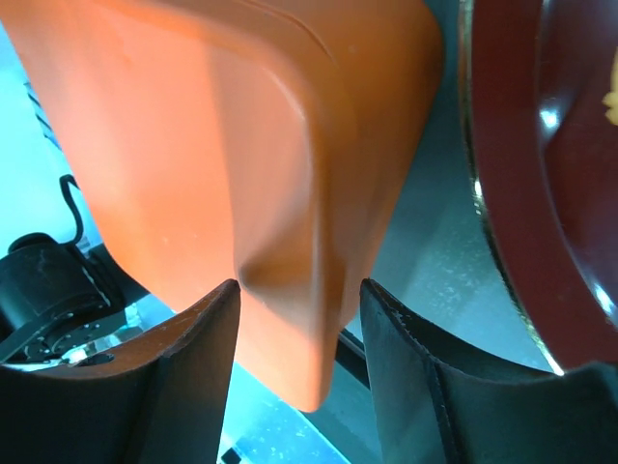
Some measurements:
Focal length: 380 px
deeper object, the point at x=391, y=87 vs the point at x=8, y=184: the point at x=8, y=184
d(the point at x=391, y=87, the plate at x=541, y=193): 5.5 cm
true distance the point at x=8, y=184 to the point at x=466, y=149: 64.3 cm
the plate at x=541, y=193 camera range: 11.1 cm
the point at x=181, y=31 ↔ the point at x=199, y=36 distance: 0.7 cm
